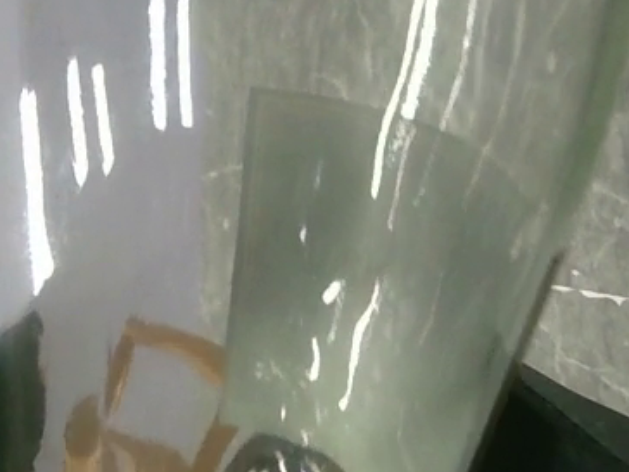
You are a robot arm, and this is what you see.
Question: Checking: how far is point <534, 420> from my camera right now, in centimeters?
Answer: Roughly 10.4cm from the viewpoint.

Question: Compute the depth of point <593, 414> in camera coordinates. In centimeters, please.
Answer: It's roughly 10.1cm from the lens.

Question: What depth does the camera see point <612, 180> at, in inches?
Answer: Depth: 13.2in.

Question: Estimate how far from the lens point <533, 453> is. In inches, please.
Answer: That's 4.2in.

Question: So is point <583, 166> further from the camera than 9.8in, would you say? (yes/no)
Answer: Yes.

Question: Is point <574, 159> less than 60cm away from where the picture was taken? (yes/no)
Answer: Yes.

